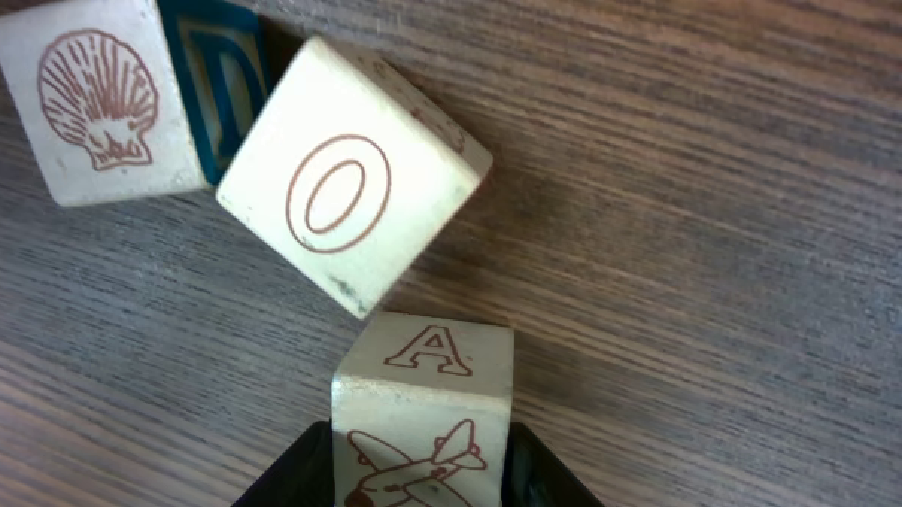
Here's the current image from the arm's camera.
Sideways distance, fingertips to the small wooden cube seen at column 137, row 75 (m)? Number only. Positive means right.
-0.041
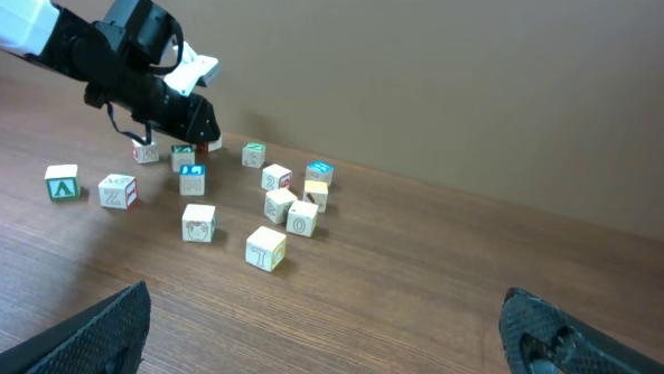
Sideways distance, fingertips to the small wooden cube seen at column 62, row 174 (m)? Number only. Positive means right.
-0.309
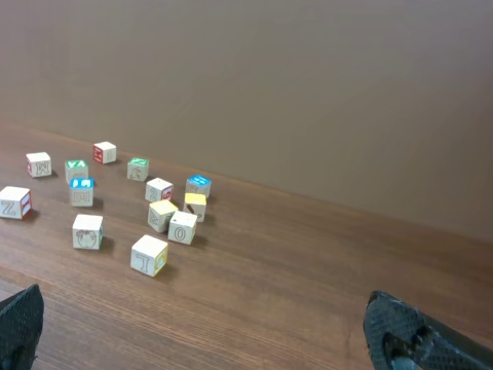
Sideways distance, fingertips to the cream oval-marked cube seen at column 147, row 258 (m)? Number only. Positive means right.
-0.063
